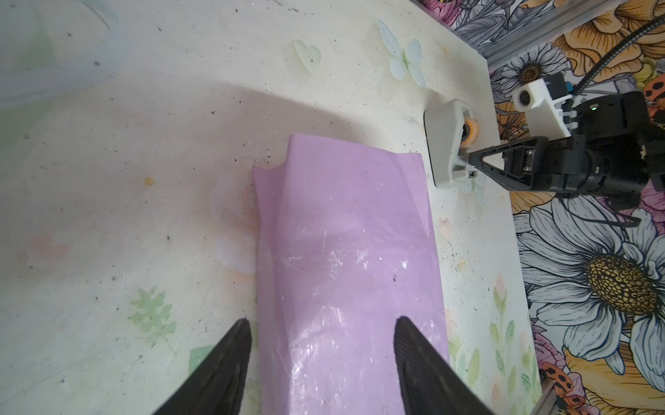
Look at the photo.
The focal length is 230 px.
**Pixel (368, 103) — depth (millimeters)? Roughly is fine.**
301

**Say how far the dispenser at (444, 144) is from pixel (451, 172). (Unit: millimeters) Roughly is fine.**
40

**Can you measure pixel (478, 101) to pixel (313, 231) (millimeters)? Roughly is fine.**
543

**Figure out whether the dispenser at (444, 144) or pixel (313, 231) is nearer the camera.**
pixel (313, 231)

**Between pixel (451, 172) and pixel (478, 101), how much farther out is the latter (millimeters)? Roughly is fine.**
159

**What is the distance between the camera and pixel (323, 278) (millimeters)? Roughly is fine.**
136

